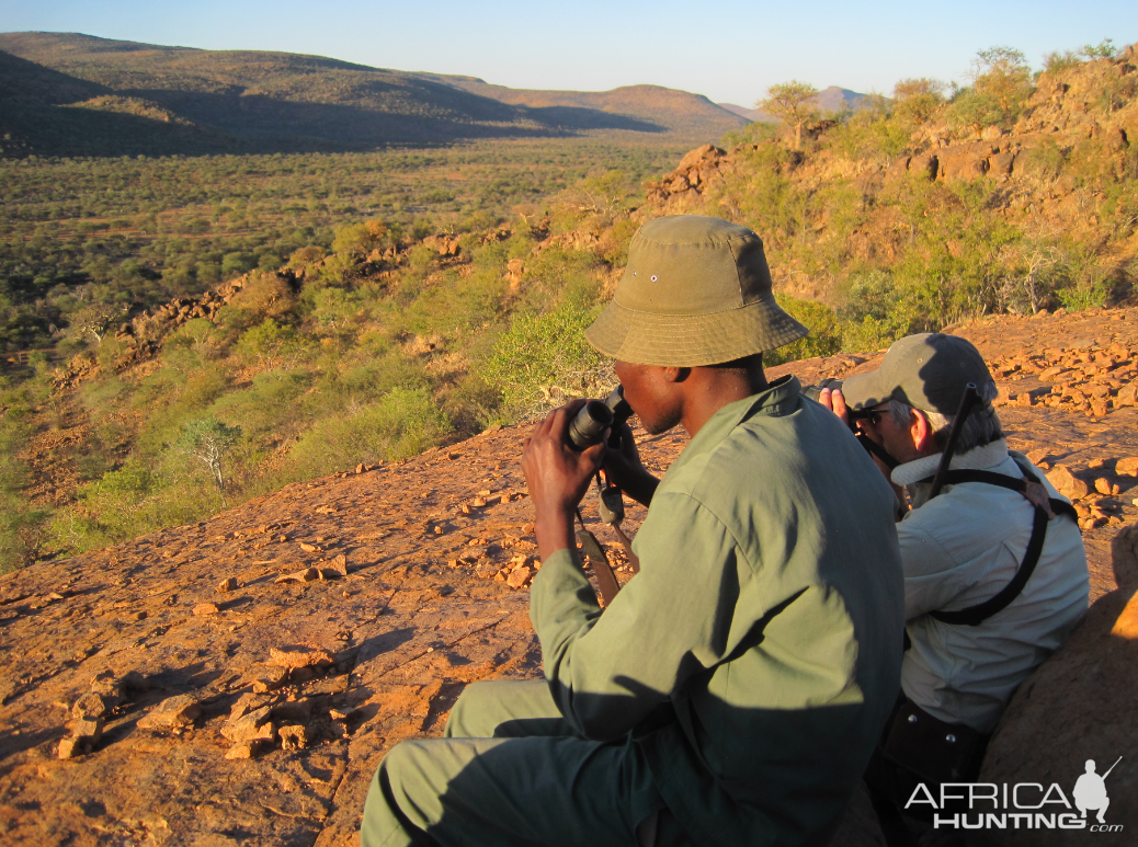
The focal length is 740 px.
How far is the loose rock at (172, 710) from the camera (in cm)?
239.1
